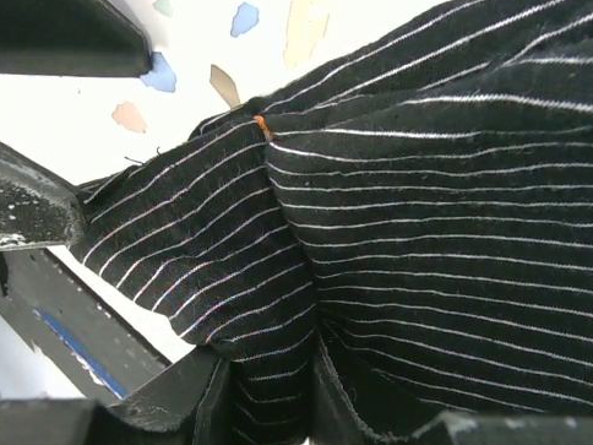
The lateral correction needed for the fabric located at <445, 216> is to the right.
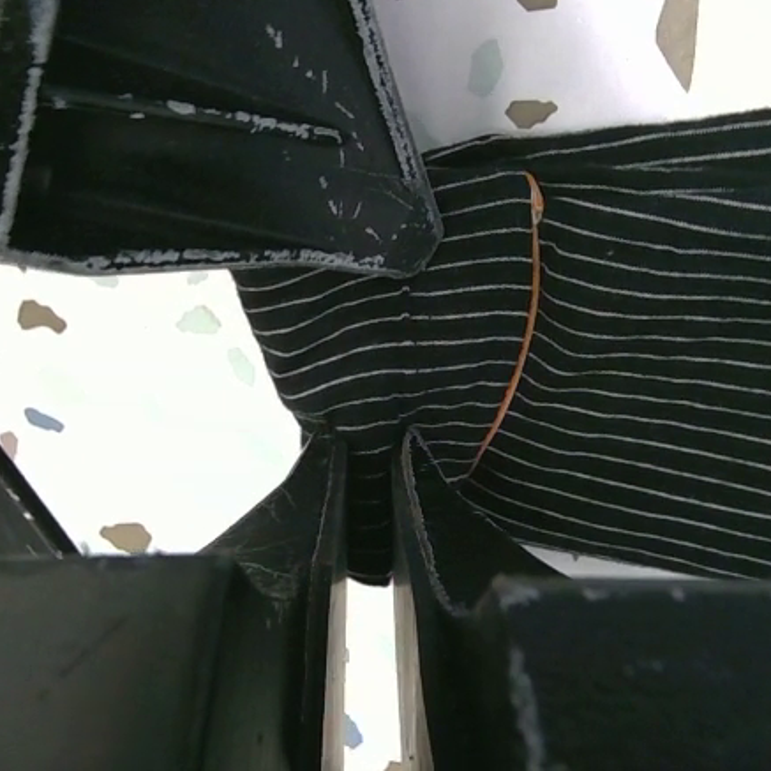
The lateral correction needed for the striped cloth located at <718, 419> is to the right.
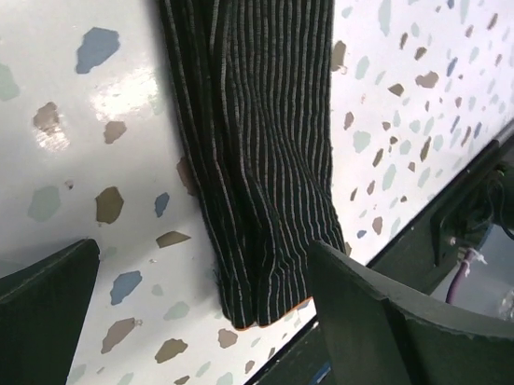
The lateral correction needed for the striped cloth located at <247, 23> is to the right.
